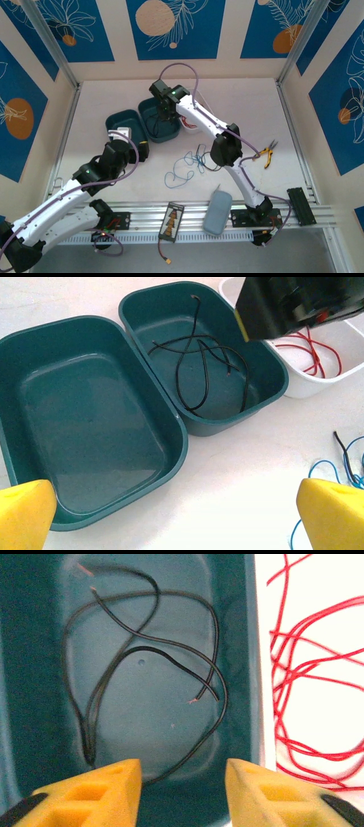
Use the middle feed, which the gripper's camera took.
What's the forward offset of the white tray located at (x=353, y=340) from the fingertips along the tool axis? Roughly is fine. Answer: approximately 32cm
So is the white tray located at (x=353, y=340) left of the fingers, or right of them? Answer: right
